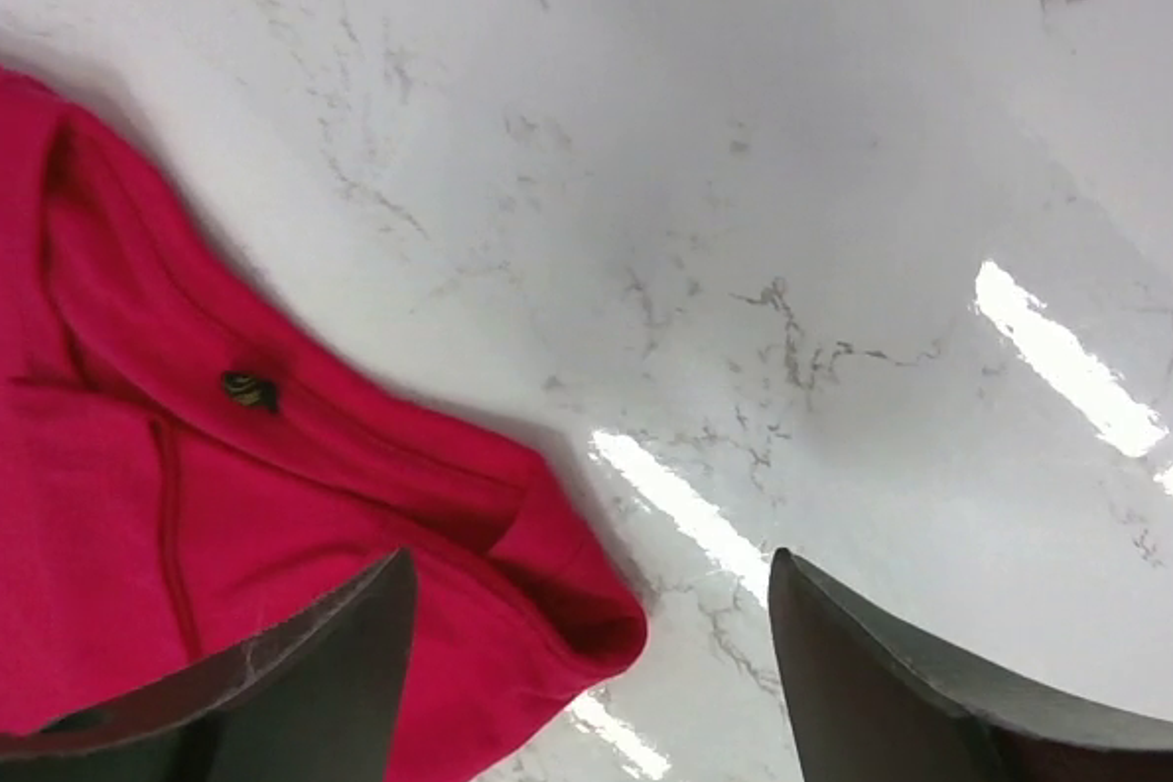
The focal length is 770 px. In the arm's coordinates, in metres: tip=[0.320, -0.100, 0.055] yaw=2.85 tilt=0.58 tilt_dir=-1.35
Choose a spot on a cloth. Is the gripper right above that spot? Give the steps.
Cloth: pixel (166, 513)
Where the gripper would land: (646, 488)
Error right in the picture ≈ -0.145 m
Error up in the picture ≈ -0.023 m
Picture right, in the arm's axes = (cos(yaw), sin(yaw)) = (cos(2.85), sin(2.85)) = (-0.958, 0.287)
Picture up, in the arm's axes = (-sin(yaw), cos(yaw)) = (-0.287, -0.958)
Move = error right × picture right + error up × picture up = -0.145 × (-0.958, 0.287) + (-0.023) × (-0.287, -0.958) = (0.146, -0.020) m
New position = tip + move = (0.320, -0.100) + (0.146, -0.020) = (0.466, -0.120) m
Length of the move = √(0.146² + (-0.020)²) = 0.147 m
Lined up (within 0.02 m)? 0.147 ≥ 0.02, so no
